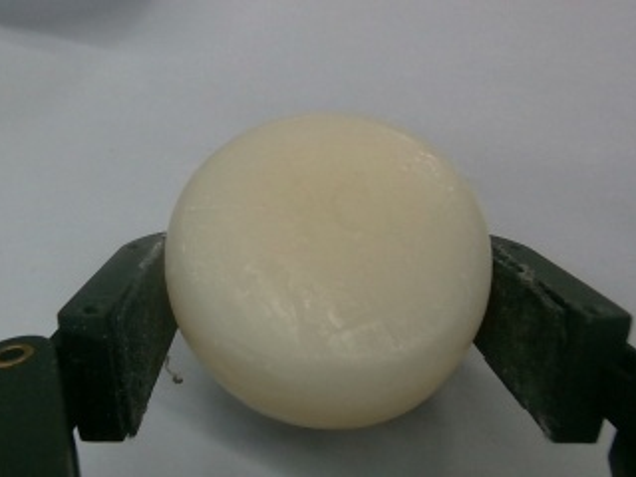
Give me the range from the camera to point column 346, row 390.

68 mm

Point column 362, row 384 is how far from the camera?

68 mm

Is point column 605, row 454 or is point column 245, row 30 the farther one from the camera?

point column 245, row 30

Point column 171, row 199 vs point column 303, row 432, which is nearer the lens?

point column 303, row 432

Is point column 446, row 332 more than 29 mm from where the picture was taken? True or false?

true

